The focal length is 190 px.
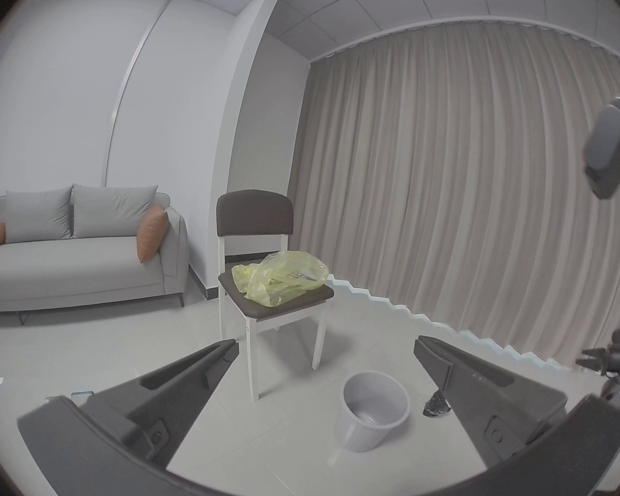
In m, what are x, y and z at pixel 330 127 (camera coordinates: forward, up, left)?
(2.015, 1.405, -0.220)

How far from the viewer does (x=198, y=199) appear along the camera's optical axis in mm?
1326

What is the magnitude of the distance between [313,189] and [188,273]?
5.263ft

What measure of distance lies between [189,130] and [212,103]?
0.410 metres

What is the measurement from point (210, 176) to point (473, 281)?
1998mm

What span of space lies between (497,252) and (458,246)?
0.306 m

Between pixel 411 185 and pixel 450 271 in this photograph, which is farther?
pixel 411 185

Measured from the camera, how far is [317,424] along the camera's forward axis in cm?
57.4

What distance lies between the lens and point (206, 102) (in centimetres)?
127.0

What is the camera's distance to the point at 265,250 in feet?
7.994

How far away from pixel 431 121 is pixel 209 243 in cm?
200.0

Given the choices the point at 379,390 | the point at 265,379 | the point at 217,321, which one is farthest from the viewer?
the point at 217,321

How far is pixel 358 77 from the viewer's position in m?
1.705

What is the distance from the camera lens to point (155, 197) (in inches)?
52.78

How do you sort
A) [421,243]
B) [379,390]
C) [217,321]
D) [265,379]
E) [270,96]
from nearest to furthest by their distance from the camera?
[379,390] → [265,379] → [217,321] → [421,243] → [270,96]

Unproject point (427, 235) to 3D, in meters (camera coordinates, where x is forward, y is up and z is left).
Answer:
(1.402, 0.098, -0.947)

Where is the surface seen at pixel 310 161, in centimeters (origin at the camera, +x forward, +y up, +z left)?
(223.4, 105.3, -0.2)

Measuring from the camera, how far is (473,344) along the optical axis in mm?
1048

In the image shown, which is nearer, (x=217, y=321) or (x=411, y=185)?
(x=217, y=321)

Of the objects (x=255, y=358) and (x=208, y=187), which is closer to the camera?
(x=255, y=358)

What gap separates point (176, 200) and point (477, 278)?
8.490 ft

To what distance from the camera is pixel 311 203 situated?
223.5cm

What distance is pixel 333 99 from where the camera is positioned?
195.2 centimetres
